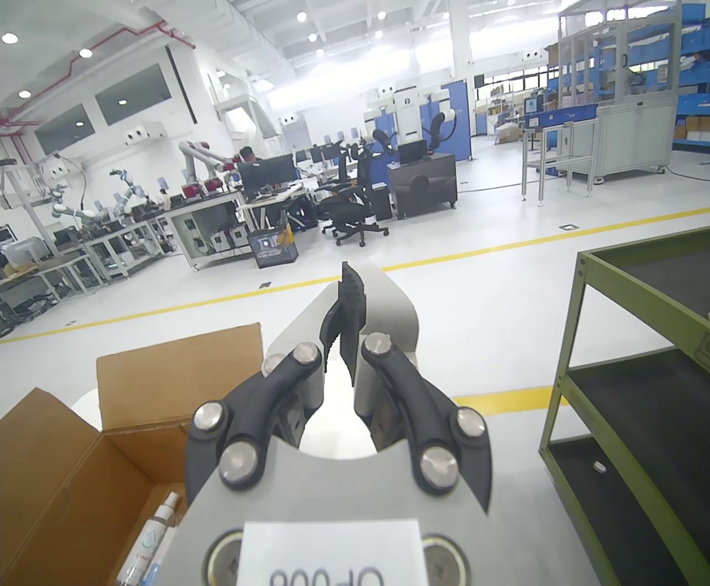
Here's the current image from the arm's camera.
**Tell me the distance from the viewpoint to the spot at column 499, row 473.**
Its depth is about 83.8 centimeters.

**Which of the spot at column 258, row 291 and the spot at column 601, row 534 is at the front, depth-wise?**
The spot at column 601, row 534, it seems.

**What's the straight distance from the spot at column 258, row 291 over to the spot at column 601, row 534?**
About 263.3 centimeters, straight-line.

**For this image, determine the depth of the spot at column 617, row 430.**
Roughly 47.8 centimeters.

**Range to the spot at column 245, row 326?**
About 39.9 centimeters.

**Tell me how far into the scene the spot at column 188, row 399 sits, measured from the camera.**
About 39.4 centimeters from the camera.

